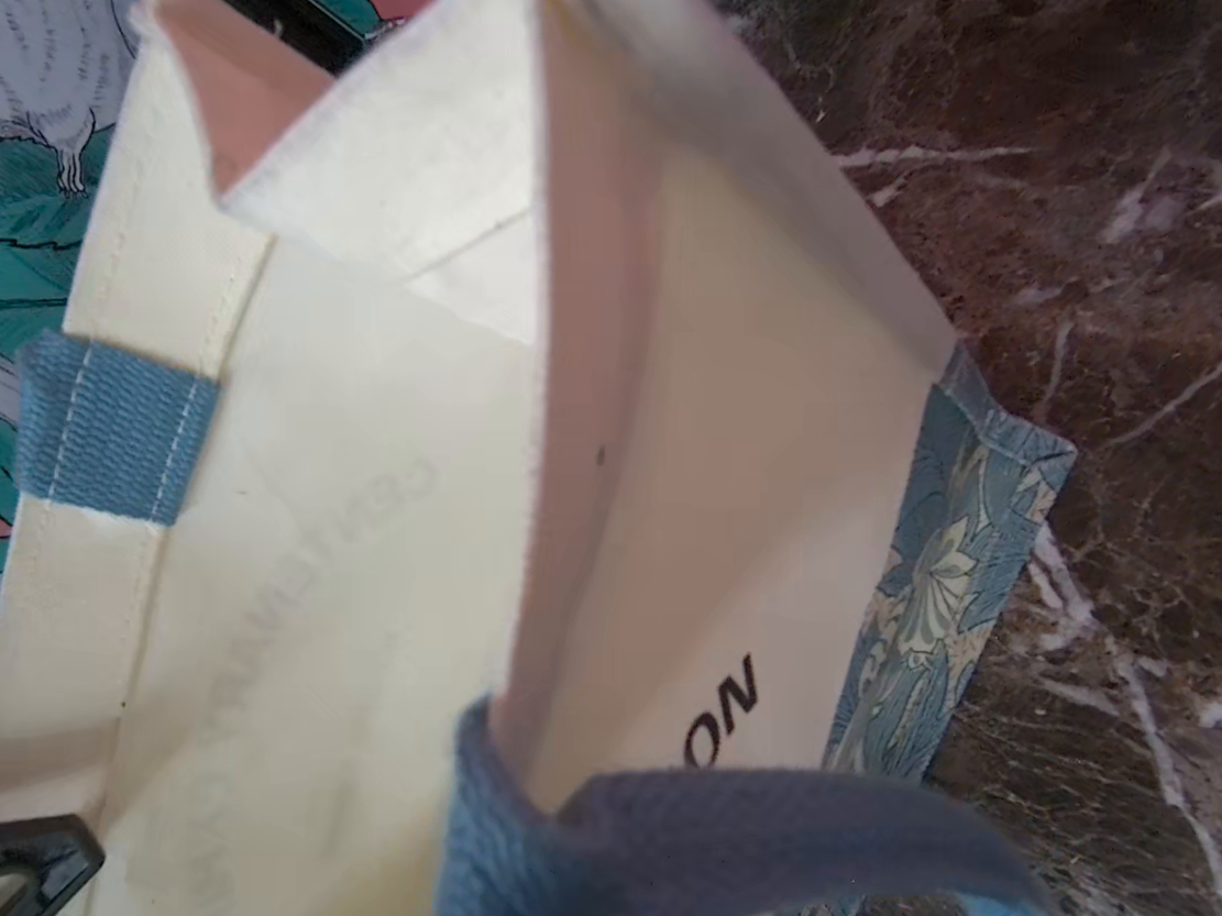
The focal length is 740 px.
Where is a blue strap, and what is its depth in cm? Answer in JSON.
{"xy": [112, 412], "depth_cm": 17.8}
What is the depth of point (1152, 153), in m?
0.23
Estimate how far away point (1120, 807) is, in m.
0.22
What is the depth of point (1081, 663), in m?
0.23
